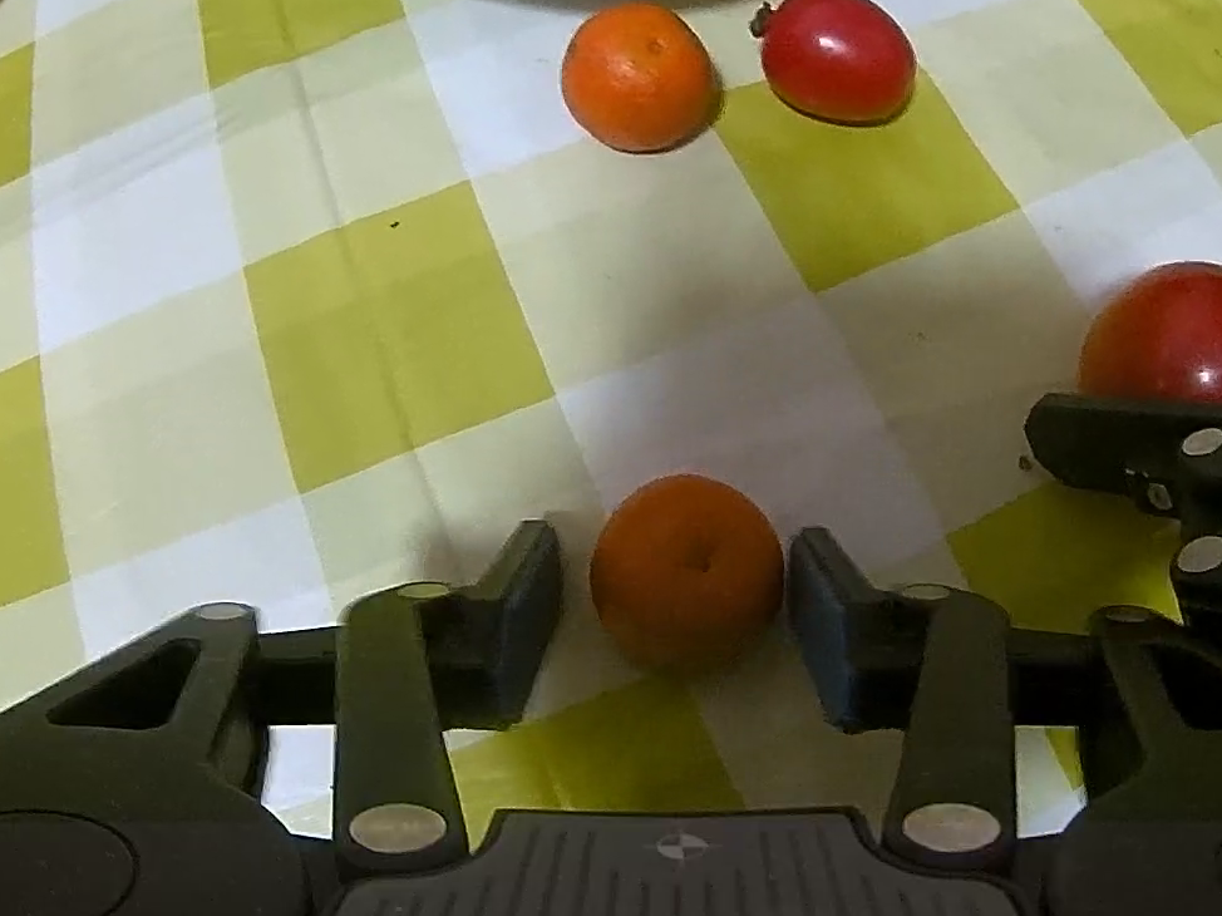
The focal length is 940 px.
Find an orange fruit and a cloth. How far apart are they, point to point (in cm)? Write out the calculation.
Orange fruit: pixel (685, 560), depth ≈ 14.0 cm
Cloth: pixel (246, 271), depth ≈ 19.0 cm
Offset in the image plane ≈ 10.7 cm
Depth offset = 19.0 - 14.0 = 5.0 cm
Total distance = √(offset in the image plane² + depth offset²) = √(10.7² + 5.0²) = 11.8 cm
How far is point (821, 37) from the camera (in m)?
0.191
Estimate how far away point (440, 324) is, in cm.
18.6
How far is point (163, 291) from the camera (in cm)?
18.7
